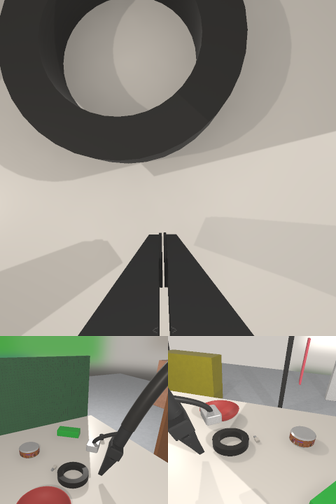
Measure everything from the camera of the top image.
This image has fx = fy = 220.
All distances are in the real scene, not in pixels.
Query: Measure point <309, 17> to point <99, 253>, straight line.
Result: 17.4 centimetres
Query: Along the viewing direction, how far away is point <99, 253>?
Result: 12.0 centimetres
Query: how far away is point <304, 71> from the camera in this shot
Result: 12.2 centimetres
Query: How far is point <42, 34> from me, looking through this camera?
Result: 10.3 centimetres
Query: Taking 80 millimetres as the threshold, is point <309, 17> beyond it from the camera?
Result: Yes
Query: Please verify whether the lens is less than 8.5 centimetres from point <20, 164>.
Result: No
